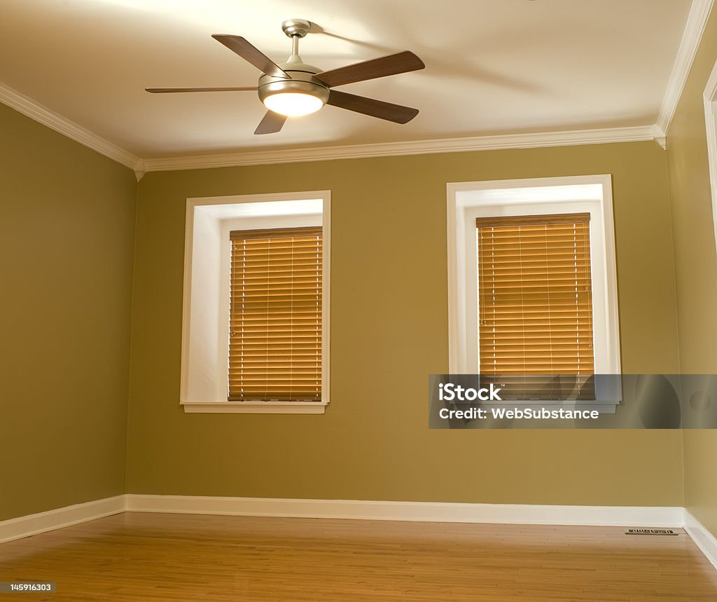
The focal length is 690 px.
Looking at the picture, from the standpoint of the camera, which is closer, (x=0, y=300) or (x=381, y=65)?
(x=381, y=65)

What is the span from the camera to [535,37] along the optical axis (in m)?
3.56

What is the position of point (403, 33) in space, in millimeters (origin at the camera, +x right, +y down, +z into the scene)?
(230, -1359, 3525)

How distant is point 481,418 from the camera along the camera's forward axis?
4.84m

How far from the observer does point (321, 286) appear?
18.0 ft

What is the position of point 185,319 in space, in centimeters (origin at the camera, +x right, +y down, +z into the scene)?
(-133, 14, 530)

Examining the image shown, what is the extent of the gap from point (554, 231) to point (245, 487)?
9.75ft

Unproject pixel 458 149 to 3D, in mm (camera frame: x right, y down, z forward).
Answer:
(728, -1095, 5012)

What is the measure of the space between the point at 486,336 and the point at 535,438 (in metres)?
0.85

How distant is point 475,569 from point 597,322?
7.39 ft

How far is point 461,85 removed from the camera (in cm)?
411

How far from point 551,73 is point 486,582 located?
2767 millimetres

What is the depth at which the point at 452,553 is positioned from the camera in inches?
152

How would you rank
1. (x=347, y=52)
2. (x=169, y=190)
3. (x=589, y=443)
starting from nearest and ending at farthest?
(x=347, y=52) → (x=589, y=443) → (x=169, y=190)

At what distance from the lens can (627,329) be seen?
4.64 meters

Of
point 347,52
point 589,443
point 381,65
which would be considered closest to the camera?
point 381,65

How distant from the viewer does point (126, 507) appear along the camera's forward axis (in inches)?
204

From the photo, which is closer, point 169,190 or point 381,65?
point 381,65

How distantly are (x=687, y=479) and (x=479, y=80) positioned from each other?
9.11 feet

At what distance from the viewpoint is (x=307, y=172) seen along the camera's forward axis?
17.3ft

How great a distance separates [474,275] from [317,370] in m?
1.42

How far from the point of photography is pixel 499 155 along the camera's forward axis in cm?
496

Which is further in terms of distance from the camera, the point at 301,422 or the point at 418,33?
the point at 301,422
